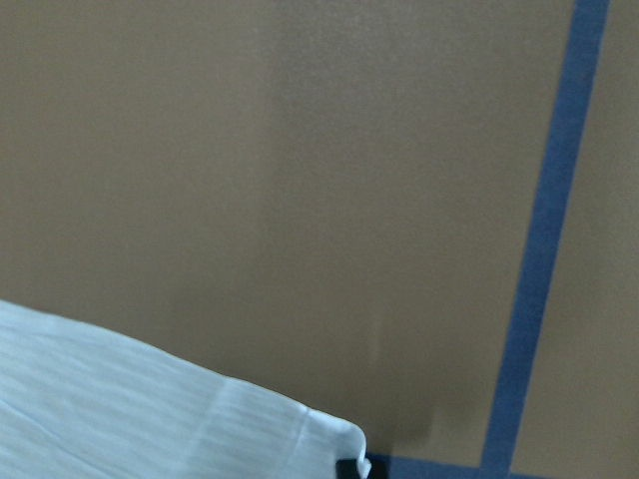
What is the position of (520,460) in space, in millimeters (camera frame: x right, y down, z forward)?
(67, 74, 154)

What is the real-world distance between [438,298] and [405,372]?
27mm

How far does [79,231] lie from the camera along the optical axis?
0.491 ft

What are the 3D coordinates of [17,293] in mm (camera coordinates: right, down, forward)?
(-101, 19, 153)

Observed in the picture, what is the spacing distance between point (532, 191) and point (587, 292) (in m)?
0.037

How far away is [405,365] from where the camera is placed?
151 millimetres

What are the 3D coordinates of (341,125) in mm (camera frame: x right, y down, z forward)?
(7, -35, 143)

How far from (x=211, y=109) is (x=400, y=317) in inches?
3.52

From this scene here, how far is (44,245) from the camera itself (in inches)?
5.93

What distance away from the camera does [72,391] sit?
15.3 centimetres

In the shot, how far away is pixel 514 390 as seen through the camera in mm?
151

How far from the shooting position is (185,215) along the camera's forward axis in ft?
0.486

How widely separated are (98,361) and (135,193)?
5.7 centimetres

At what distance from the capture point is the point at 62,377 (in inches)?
6.01

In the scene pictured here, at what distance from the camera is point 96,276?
15.1cm

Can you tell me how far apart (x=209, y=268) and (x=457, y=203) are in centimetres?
8.2

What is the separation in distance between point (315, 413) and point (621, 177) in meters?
0.122

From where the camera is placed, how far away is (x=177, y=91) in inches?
5.66
